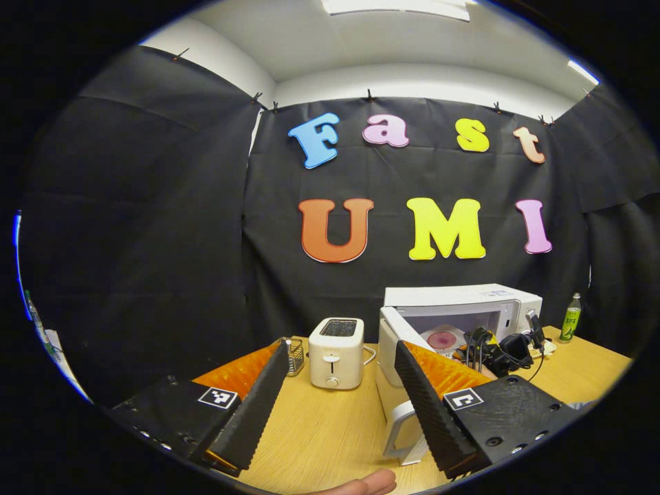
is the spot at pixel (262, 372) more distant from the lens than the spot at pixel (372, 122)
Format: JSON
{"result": false}
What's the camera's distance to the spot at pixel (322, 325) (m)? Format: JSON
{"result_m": 0.509}
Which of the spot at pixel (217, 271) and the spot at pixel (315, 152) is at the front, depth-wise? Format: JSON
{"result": "spot at pixel (217, 271)"}
